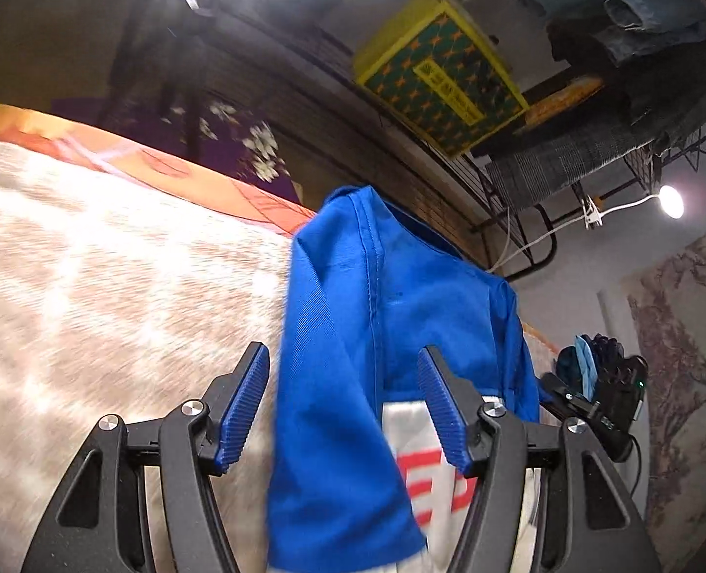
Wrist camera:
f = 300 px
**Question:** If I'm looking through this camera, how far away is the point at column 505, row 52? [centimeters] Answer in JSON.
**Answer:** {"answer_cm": 61}

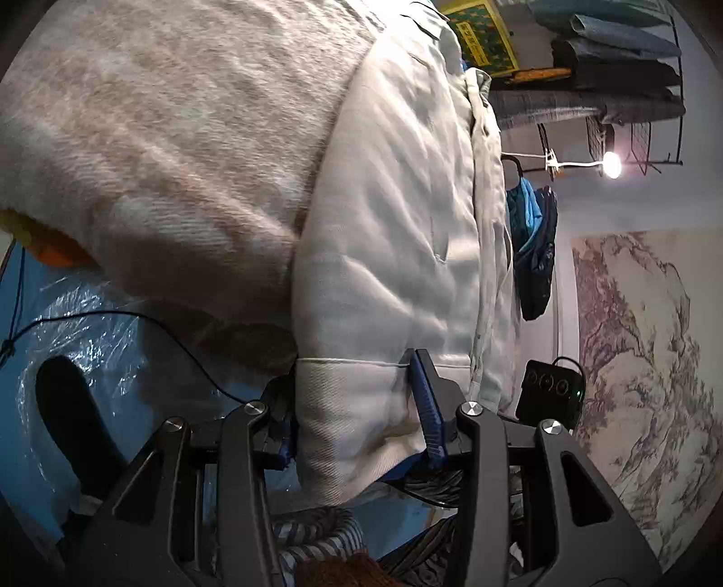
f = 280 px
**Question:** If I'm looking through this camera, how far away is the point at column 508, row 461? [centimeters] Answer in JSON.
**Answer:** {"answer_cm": 5}

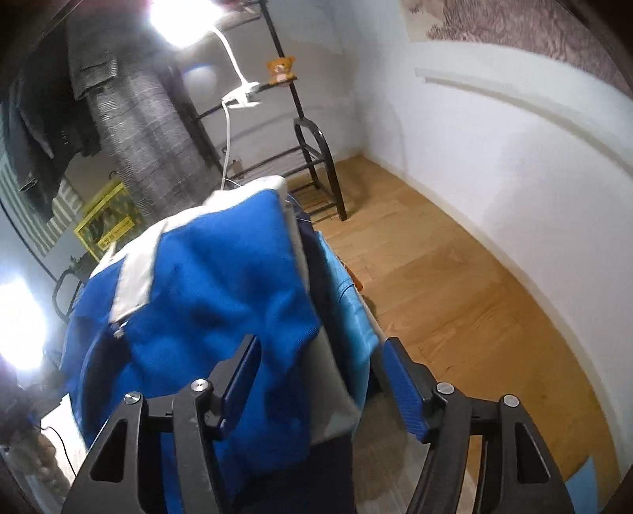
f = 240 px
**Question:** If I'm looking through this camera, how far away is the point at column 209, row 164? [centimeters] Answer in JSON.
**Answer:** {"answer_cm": 69}

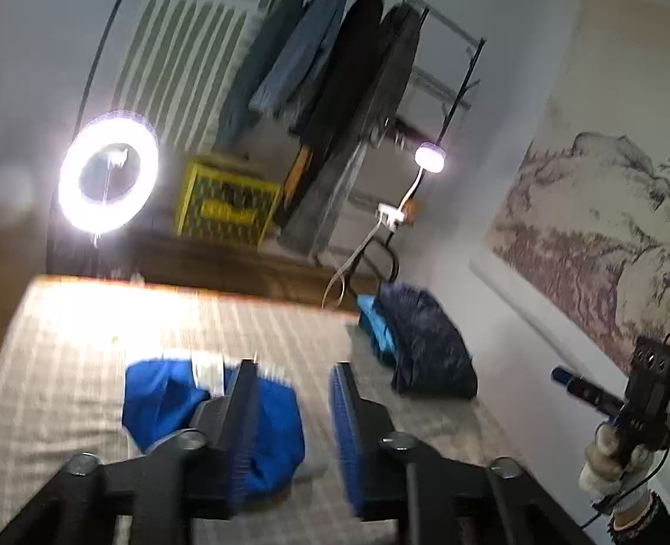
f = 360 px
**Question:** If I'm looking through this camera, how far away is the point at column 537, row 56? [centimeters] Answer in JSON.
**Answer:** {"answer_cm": 148}

